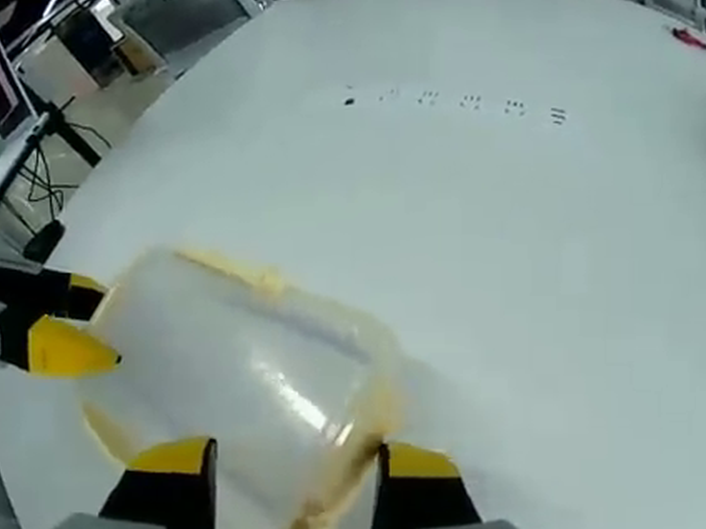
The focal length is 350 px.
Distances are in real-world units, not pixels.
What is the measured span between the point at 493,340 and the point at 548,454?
2.78 inches

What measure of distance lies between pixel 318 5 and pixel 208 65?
10.13 inches

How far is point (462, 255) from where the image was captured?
208mm

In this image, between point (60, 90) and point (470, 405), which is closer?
point (470, 405)

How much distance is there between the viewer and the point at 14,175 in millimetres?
391

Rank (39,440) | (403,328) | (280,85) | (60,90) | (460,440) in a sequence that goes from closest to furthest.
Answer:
(460,440)
(403,328)
(39,440)
(280,85)
(60,90)

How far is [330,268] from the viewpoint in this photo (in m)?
0.232

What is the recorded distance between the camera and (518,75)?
0.281m

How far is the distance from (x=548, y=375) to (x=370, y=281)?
0.396 ft

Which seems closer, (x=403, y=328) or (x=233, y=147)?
(x=403, y=328)

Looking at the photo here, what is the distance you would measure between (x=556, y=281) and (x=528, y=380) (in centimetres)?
5.9

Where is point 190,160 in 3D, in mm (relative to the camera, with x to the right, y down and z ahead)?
(-189, -126, 371)

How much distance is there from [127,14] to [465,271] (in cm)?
125.6

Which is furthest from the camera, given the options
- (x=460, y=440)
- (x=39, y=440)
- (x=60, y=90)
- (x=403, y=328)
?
(x=60, y=90)

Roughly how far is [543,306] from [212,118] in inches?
17.07

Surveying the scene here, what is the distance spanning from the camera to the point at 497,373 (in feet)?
0.551

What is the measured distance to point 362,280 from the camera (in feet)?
0.722

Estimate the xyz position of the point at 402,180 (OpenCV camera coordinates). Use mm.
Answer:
(37, -61, 253)

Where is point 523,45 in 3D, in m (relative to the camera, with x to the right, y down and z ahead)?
(0.207, -0.242, 0.307)

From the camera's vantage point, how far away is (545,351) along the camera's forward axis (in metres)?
0.165

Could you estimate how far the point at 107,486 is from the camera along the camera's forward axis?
0.181 m

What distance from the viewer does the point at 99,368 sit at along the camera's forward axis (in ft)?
0.409

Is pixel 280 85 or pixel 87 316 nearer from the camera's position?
pixel 87 316
